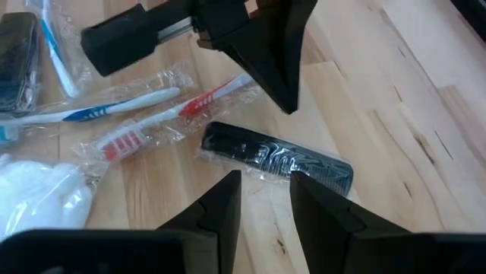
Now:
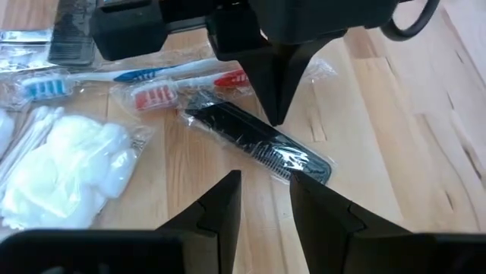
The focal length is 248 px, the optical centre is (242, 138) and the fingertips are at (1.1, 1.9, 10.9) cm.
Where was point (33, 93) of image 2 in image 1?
out of view
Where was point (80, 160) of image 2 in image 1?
[28, 208]
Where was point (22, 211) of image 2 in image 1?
out of view
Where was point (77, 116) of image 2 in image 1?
[24, 162]
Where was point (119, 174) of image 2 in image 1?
[75, 215]
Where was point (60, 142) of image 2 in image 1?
[5, 191]
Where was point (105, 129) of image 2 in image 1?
[56, 171]
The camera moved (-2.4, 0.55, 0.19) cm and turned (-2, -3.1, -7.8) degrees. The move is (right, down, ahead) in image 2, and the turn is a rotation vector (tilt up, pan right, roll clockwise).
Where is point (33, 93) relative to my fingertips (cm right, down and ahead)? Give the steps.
Same point in image 1: out of view, so can't triangulate
Depth by eye ~ 18.6 cm
Right of the camera ~ -16.0 cm
Down from the camera ~ -3.4 cm
From the fingertips = (right, down, depth) - fingertips = (-16.0, -3.4, 18.6) - (1.1, 1.9, 10.9) = (-17.1, -5.3, 7.7) cm
Between the fingers? no
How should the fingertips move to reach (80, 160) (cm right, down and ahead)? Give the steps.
Same point in image 1: (28, 208)
Lens distortion: small
Corrected for the turn = (28, 208) rotated by (2, 3.1, 7.8) degrees = (45, 169)
Disparity in x = 45 - 80 = -35 px
Pixels from centre = 45 - 242 = -197 px
Depth = (focal length * move right - pixels from centre * move ahead) / disparity = (248 * (-2.4) - (-197) * 0.19) / (-35) = (-595.2 - (-37.43)) / (-35) = -557.77 / (-35) = 15.9 cm
Right of the camera = (x - centre x) * depth / focal length = (80 - 242) * 15.9 / 248 = -10.4 cm
Down from the camera = (y - centre y) * depth / focal length = (160 - 138) * 15.9 / 248 = 1.4 cm
From the fingertips = (right, down, depth) - fingertips = (-10.4, 1.4, 15.9) - (1.1, 1.9, 10.9) = (-11.5, -0.5, 5.0) cm
Between the fingers? no
